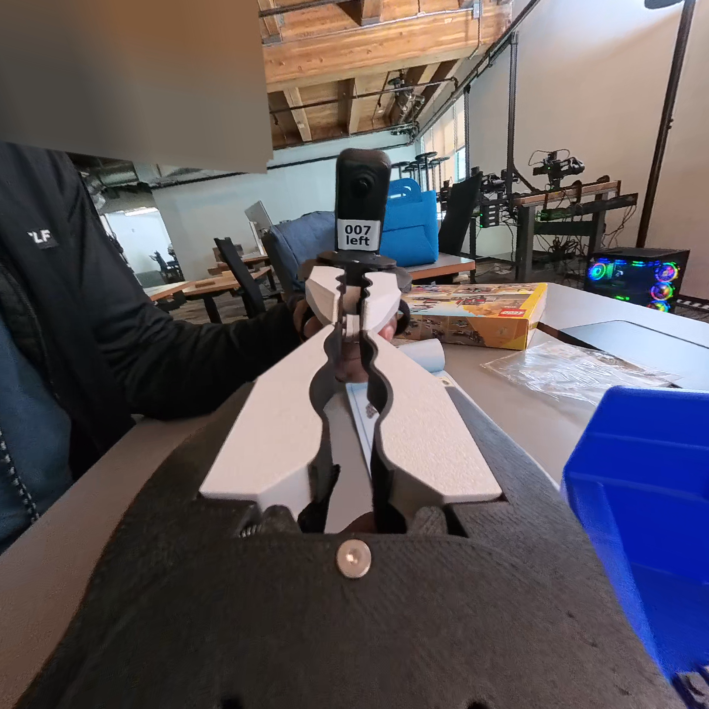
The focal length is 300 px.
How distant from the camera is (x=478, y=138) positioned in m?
4.21

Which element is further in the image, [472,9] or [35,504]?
[472,9]

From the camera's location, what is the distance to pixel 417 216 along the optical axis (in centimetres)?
114.6

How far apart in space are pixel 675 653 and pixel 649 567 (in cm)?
3.6

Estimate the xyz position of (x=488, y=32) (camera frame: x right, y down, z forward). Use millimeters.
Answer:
(1676, -4023, 3714)

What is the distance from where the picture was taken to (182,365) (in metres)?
0.36

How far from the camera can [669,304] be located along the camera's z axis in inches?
76.24

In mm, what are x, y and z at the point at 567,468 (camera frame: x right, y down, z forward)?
(113, 60, 158)

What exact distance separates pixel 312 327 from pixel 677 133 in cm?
335.1

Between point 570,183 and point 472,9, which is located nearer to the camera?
point 570,183

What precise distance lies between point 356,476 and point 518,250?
3759 millimetres

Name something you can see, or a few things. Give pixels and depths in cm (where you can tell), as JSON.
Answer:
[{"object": "instruction sheet", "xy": [414, 355]}, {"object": "clear plastic bag", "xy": [571, 372]}, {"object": "yellow set box", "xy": [472, 314], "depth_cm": 42.6}]

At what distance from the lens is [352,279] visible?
0.25 metres

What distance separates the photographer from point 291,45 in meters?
3.70

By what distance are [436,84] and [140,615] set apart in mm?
6703

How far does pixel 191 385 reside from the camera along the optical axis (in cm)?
36.4

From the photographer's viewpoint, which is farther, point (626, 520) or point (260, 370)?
point (260, 370)

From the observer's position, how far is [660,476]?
13.9 cm
